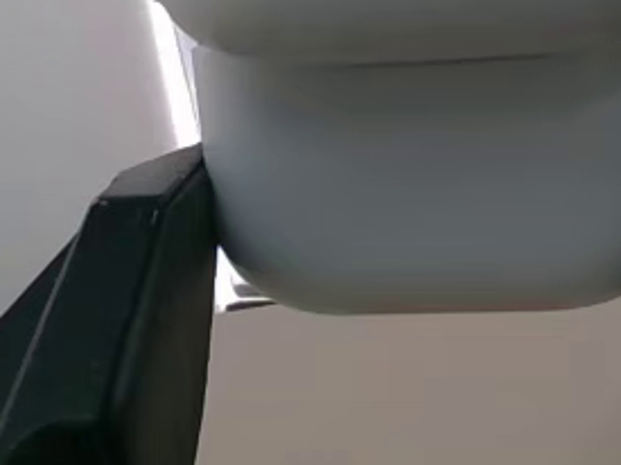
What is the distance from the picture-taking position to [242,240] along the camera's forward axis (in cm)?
9.2

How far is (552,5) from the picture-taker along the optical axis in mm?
69

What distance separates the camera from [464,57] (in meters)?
0.077

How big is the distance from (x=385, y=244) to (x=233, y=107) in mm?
20

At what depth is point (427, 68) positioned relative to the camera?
0.081 metres

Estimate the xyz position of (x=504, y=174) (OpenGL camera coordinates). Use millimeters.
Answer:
(19, 6, -85)

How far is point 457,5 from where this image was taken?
70mm

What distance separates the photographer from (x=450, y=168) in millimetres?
85

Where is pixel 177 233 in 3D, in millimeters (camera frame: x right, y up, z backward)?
(-12, 0, -82)

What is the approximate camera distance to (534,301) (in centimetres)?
9.0

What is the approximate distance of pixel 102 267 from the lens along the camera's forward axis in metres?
0.072

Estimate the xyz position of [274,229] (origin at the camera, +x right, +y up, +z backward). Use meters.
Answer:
(-0.003, 0.001, -0.090)

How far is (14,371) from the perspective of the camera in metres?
0.065

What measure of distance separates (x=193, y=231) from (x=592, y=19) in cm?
4.2
